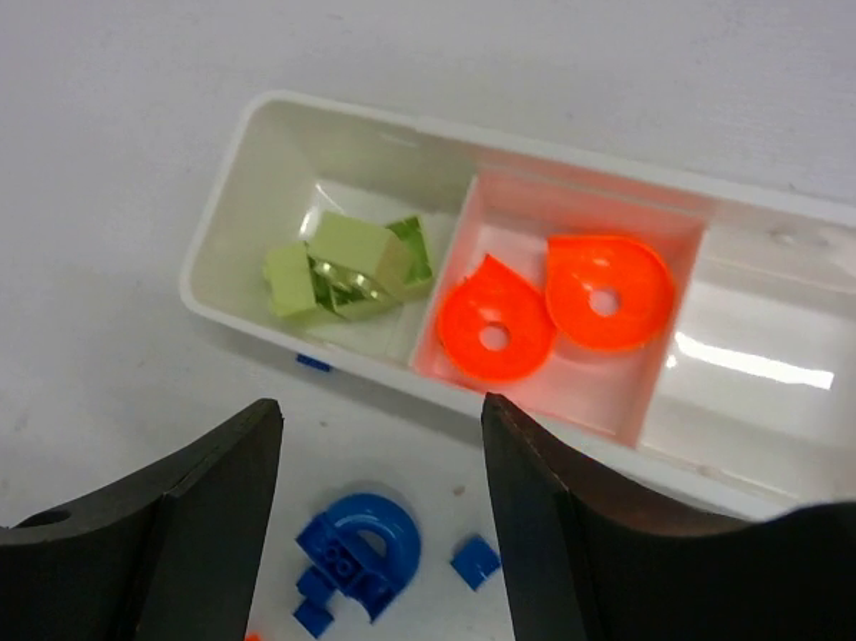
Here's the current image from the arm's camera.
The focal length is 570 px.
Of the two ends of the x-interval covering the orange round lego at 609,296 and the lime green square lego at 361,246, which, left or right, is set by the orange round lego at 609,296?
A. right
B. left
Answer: A.
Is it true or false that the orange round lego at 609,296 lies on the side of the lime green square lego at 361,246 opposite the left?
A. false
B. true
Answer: B.
